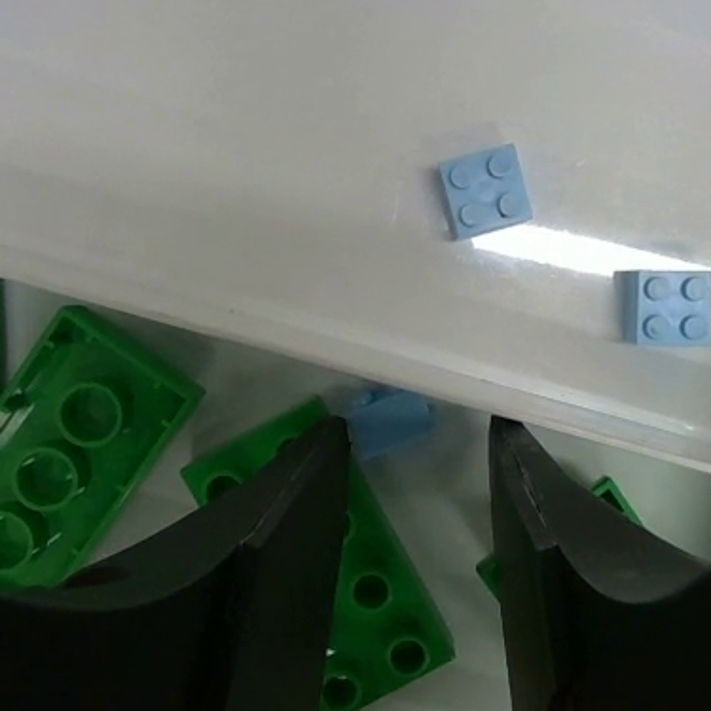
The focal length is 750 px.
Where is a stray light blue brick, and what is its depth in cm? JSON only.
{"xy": [391, 418], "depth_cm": 15.8}
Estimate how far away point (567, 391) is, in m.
0.167
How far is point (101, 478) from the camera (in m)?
0.152
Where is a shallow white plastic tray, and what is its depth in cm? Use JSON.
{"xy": [181, 105], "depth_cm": 15.7}
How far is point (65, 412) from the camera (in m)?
0.148
